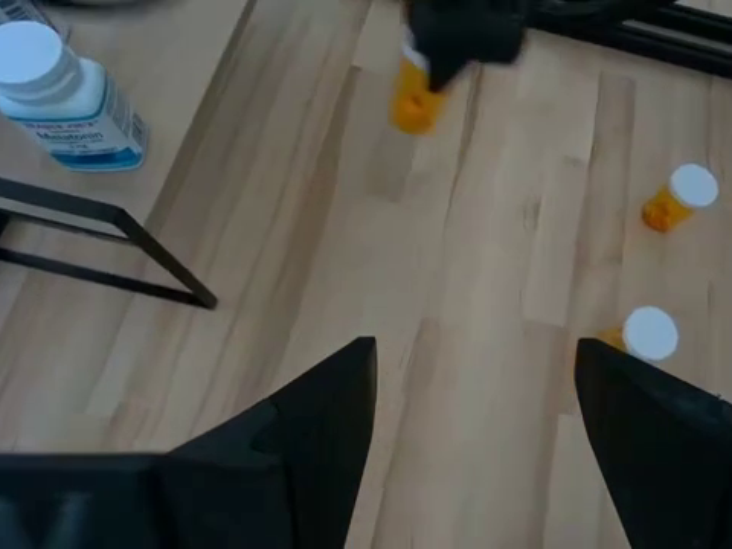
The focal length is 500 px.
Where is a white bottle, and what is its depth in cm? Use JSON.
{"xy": [61, 98], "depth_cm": 25.2}
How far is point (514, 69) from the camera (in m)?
0.566
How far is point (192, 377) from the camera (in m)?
0.420
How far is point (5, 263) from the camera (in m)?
0.431
